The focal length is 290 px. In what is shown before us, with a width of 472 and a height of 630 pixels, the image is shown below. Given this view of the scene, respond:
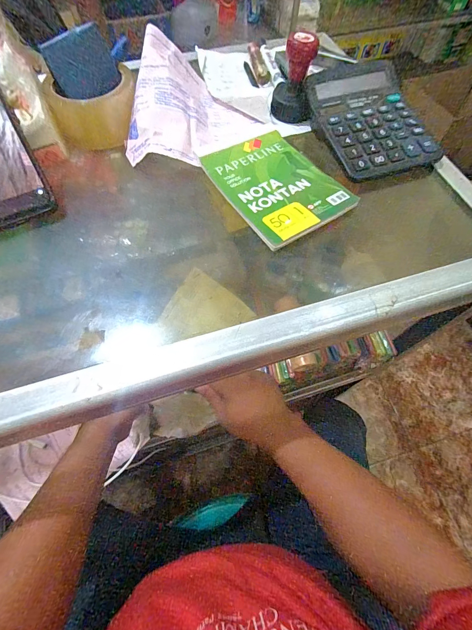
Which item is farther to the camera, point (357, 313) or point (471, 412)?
point (471, 412)

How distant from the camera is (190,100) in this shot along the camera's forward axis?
34.0cm

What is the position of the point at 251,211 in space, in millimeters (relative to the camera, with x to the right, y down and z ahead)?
(16, -104, 295)

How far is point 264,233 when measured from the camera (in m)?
0.281

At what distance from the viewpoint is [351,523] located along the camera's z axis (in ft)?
1.001

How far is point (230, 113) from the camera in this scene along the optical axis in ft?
1.223

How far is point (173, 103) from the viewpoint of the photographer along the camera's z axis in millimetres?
319

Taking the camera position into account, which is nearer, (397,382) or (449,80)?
(397,382)

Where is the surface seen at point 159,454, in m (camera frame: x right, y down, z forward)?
(-0.126, 0.231, 0.483)

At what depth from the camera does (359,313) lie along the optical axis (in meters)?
0.246

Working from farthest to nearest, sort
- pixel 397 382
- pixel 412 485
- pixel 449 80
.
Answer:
pixel 449 80
pixel 397 382
pixel 412 485

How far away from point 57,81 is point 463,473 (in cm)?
132.5

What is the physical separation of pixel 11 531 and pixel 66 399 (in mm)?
188

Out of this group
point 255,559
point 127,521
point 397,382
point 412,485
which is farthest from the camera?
point 397,382

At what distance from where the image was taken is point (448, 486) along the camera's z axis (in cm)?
91.1

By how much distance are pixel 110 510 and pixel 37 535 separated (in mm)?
186

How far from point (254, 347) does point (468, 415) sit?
44.91 inches

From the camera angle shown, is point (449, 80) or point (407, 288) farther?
point (449, 80)

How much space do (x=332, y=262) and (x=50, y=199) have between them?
36.4cm

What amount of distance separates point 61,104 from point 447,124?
1.351 meters

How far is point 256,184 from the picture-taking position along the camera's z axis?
1.024ft

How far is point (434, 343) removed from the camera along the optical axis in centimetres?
109.5

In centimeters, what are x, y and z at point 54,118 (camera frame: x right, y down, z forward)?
(-20.1, -21.7, 32.4)
